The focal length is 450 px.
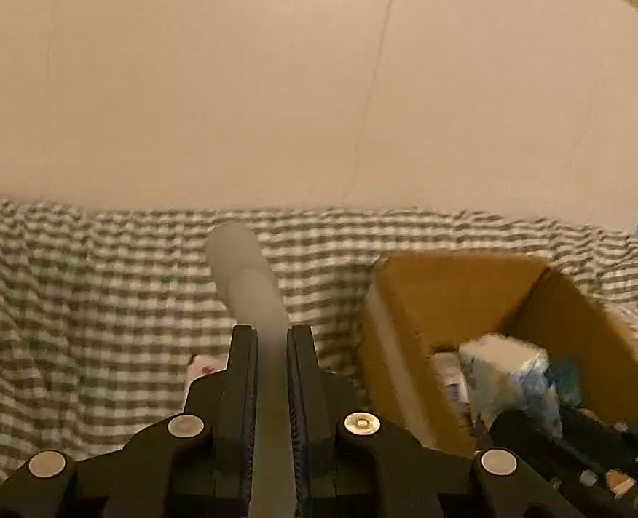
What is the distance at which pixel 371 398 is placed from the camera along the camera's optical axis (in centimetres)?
41.2

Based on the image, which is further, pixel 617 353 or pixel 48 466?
pixel 617 353

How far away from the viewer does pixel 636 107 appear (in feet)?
2.11

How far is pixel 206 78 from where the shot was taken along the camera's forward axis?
45.2cm

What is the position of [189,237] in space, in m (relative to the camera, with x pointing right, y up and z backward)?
(-0.139, 0.022, -0.470)

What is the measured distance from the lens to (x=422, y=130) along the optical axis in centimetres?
55.9

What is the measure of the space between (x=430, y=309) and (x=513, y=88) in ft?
1.12

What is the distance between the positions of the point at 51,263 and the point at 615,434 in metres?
0.46

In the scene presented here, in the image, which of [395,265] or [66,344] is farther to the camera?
[395,265]

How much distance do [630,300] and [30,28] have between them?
880 mm

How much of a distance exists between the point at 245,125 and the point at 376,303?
249mm

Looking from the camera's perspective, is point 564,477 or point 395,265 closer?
point 564,477

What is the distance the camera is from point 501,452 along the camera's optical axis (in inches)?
2.82

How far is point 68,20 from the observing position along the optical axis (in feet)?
1.22

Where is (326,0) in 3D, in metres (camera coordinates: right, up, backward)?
(0.015, 0.286, -0.441)

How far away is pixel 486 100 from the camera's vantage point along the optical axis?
0.56m

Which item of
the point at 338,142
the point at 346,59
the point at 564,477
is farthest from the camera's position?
the point at 338,142

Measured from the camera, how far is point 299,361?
3.99 inches

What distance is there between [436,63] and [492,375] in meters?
0.46

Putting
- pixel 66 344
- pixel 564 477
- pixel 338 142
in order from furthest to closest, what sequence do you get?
1. pixel 338 142
2. pixel 66 344
3. pixel 564 477

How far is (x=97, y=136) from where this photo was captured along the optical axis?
45.0 cm

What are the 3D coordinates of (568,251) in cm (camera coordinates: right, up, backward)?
(38.4, 0.5, -61.3)

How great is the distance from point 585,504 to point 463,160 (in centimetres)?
54.4
